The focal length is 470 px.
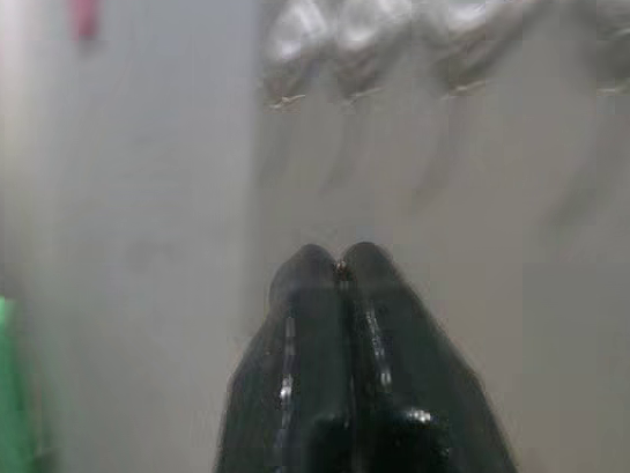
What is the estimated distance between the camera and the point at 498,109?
0.18m

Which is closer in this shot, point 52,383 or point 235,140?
point 235,140

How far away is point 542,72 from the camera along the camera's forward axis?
6.52 inches

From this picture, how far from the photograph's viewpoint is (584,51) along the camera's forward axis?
0.15 metres

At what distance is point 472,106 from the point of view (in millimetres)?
186

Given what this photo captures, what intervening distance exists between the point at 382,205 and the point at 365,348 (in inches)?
6.45

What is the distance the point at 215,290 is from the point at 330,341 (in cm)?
31.0

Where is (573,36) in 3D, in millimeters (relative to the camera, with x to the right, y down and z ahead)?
(85, -66, 157)

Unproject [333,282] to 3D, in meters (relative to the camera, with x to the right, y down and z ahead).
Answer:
(0.003, 0.008, 0.077)

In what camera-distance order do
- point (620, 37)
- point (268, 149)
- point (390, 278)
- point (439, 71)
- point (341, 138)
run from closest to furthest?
point (390, 278) < point (620, 37) < point (439, 71) < point (341, 138) < point (268, 149)

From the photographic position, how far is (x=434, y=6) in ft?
0.64

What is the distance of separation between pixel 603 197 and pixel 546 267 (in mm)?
30

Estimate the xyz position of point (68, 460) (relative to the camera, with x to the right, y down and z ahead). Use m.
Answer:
(-0.465, 0.423, 0.864)

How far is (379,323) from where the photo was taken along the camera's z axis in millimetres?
68

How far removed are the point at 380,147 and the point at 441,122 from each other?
34 millimetres

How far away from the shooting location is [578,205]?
0.523 feet

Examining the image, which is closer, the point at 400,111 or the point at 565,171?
the point at 565,171

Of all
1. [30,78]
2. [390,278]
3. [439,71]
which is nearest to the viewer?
[390,278]

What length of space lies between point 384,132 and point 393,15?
0.05m

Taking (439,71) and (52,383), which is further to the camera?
(52,383)

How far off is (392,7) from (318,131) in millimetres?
72

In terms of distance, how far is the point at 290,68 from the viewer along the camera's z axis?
0.27 metres

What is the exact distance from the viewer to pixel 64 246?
2.677 feet
